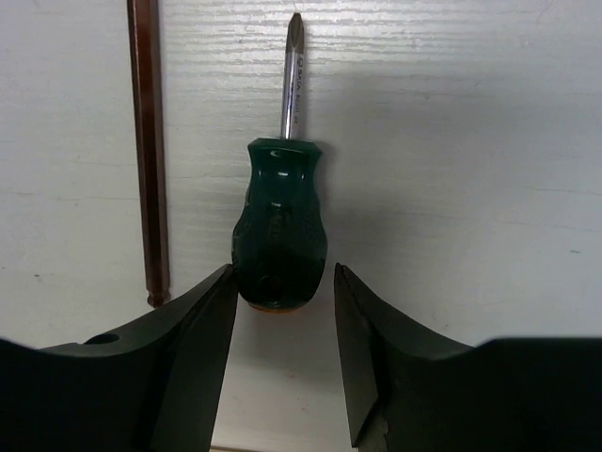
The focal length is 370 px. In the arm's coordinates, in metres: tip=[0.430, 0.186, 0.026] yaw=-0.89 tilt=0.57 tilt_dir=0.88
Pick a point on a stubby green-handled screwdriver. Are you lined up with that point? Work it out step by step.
Stubby green-handled screwdriver: at (278, 237)
Going straight down, the gripper lands at: (285, 272)
Error right in the image ≈ 0.002 m
Error up in the image ≈ 0.024 m
Image right, in the arm's axes = (cos(yaw), sin(yaw)) = (cos(-0.89), sin(-0.89)) = (0.629, -0.777)
Image up, in the arm's axes = (-sin(yaw), cos(yaw)) = (0.777, 0.629)
Move = error right × image right + error up × image up = 0.002 × (0.629, -0.777) + 0.024 × (0.777, 0.629) = (0.020, 0.014) m
Goal = tip + move = (0.430, 0.186) + (0.020, 0.014) = (0.450, 0.200) m
Distance to move = √(0.020² + 0.014²) = 0.024 m
Lined up (within 0.02 m)? 0.024 ≥ 0.02, so no
